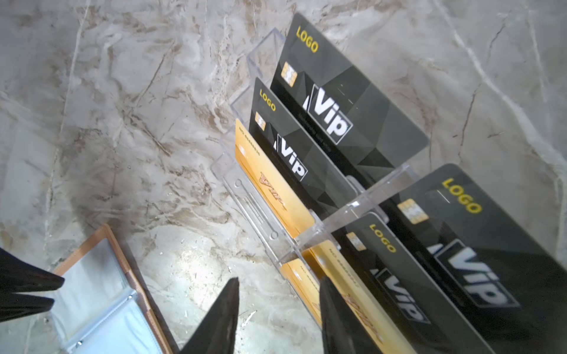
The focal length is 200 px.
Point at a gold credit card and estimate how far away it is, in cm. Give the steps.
Position in the image: (288, 208)
Endpoints: (235, 134), (304, 230)
Size in pixels = √((304 - 235)² + (230 - 134)²) = 118 px
Physical size ≈ 8.5 cm
Depth = focal length · physical size / size in pixels = 200 · 8.5 / 118 = 14.4 cm
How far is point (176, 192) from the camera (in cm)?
21.9
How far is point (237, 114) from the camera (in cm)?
21.7
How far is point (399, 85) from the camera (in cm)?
19.4
